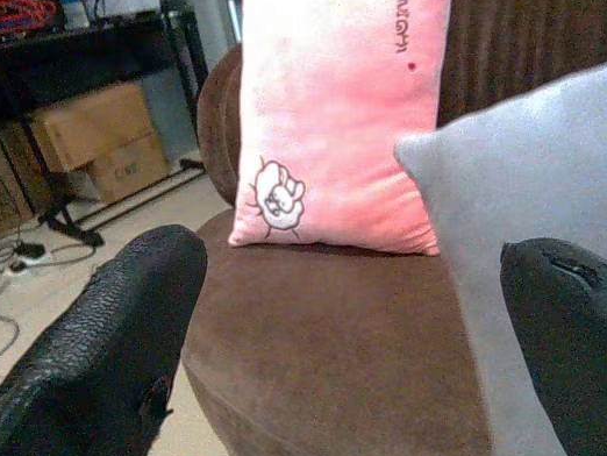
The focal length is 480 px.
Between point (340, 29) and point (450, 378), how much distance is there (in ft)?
1.243

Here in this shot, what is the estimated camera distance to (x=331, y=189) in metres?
0.546

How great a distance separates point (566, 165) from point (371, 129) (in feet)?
1.013

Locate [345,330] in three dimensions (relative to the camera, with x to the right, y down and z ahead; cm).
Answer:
(4.3, 10.2, 47.2)

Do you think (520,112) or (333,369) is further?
(333,369)

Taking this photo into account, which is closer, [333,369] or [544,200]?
[544,200]

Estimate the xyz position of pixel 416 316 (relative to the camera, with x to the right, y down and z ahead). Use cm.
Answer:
(11.2, 8.8, 46.7)

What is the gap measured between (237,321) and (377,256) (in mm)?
178

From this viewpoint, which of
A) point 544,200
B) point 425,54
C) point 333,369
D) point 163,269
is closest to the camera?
point 163,269

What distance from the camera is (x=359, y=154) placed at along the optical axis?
53.3 centimetres

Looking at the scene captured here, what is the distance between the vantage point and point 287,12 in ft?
1.791

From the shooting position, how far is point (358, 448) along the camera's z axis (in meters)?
0.395

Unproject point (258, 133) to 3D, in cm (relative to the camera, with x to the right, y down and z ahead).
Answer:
(-5.5, -11.7, 58.4)

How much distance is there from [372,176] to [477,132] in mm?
275

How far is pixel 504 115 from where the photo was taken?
254 millimetres

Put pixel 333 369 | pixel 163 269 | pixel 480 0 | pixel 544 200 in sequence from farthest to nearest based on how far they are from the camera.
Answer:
pixel 480 0, pixel 333 369, pixel 544 200, pixel 163 269

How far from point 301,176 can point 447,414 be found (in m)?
0.300

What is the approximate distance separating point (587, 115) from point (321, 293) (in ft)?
1.113

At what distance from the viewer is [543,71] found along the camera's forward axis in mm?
635

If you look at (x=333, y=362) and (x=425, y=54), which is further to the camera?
(x=425, y=54)

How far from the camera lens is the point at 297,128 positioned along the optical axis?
553mm

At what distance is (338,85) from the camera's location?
0.527 metres

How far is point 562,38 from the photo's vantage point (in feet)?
2.020
